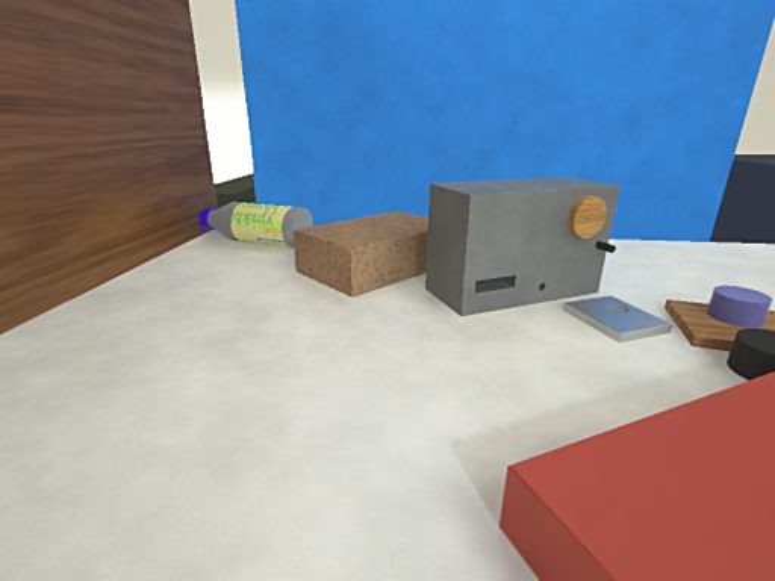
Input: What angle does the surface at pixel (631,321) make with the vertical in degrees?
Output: 88 degrees
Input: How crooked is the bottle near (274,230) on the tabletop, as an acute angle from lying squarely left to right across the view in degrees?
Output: 21 degrees
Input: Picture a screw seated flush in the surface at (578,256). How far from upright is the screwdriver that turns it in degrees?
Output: 90 degrees
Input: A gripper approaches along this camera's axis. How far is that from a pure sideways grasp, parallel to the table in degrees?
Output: 22 degrees
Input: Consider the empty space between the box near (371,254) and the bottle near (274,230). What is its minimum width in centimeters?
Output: 7 centimetres
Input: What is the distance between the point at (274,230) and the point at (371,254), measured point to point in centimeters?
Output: 19 centimetres
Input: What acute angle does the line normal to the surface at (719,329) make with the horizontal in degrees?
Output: 88 degrees
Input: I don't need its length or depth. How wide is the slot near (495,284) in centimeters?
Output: 1 centimetre
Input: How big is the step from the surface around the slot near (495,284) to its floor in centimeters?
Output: 2 centimetres
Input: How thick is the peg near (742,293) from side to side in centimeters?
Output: 4 centimetres
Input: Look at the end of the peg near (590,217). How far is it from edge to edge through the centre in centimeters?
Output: 4 centimetres
